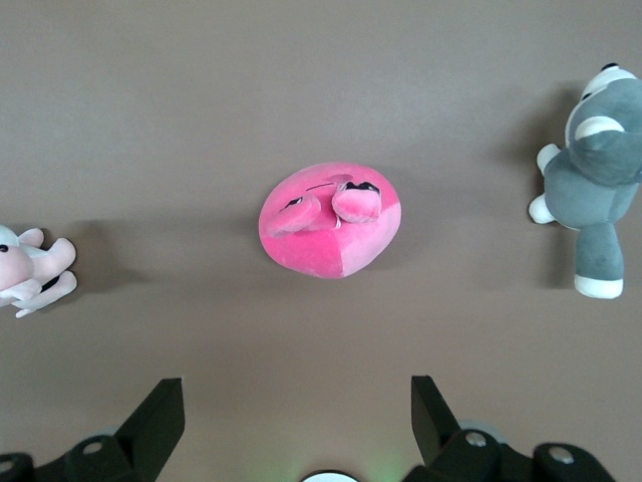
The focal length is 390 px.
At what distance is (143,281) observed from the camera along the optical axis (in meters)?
0.627

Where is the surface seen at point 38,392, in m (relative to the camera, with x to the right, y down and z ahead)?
(-0.507, 0.266, 0.685)

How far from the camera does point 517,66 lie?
1.728ft

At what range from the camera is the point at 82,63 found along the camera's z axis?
1.836 ft

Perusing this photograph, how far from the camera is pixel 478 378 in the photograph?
24.76 inches

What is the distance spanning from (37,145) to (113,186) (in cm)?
13.0

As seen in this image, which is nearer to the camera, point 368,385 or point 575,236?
point 575,236

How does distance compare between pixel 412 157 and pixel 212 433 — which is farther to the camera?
pixel 212 433

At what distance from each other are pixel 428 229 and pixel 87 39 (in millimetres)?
567

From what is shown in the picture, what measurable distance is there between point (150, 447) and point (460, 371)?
596 millimetres

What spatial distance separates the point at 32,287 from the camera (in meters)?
0.509

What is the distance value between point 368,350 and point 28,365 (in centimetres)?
59.3

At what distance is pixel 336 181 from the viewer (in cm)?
44.0

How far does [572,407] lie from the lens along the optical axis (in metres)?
0.630

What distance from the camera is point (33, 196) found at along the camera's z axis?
1.989 feet

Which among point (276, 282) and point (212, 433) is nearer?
point (276, 282)

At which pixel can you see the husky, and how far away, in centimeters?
[591, 171], 44.2 centimeters

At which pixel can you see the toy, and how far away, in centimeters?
(331, 219), 42.9 centimeters

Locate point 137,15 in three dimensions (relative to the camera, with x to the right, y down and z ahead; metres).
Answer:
(-0.262, -0.320, 0.542)
